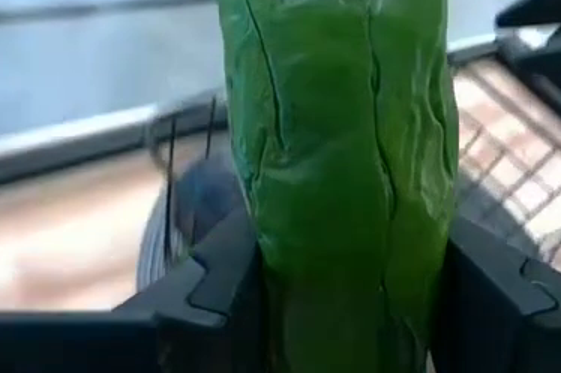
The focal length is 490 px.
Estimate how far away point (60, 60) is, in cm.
152.1
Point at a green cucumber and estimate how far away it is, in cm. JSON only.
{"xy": [333, 99], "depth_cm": 7.0}
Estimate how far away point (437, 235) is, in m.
0.077
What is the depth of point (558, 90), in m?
0.703
